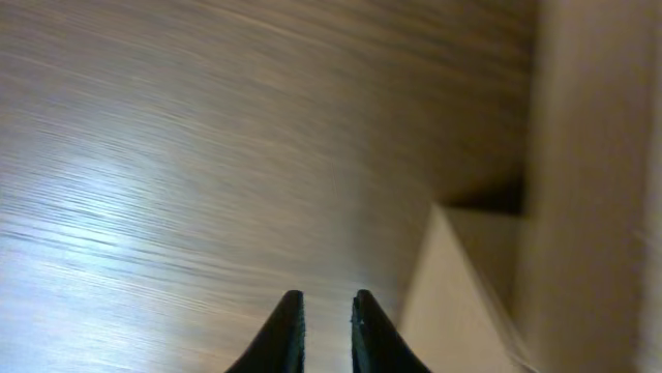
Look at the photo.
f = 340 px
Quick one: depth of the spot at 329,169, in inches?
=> 7.0
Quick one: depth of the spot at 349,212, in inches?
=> 7.4
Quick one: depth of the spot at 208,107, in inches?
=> 6.6
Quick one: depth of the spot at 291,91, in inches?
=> 6.4
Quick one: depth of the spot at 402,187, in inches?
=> 7.0
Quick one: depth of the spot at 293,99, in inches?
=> 6.4
